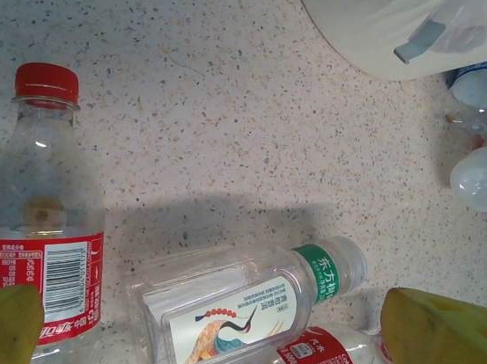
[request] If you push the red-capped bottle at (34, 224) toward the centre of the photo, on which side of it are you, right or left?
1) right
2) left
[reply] 2) left
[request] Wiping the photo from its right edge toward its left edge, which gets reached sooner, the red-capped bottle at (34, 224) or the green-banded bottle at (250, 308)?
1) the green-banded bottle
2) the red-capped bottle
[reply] 1) the green-banded bottle
